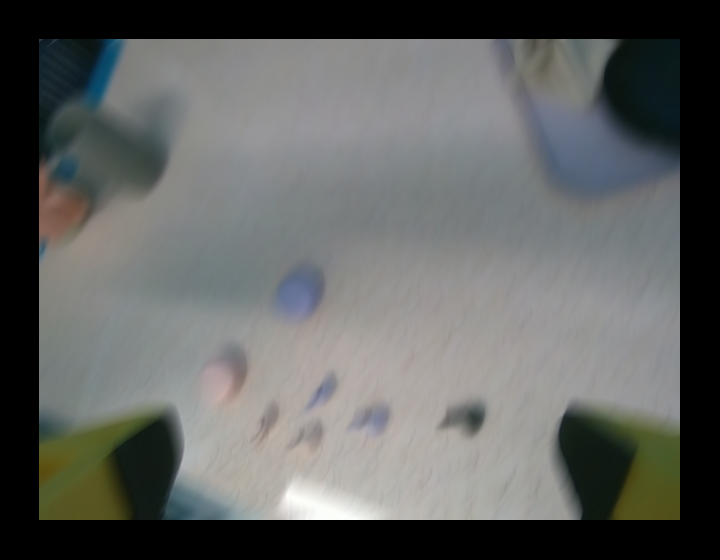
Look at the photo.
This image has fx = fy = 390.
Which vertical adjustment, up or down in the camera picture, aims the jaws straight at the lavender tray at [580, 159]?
up

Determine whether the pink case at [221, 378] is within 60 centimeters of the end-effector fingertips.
yep

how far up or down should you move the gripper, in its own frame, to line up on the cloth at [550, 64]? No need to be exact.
9 centimeters up

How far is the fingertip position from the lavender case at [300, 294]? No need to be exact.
roughly 31 centimeters

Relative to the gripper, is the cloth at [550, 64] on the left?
nope

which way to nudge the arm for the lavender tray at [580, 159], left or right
right

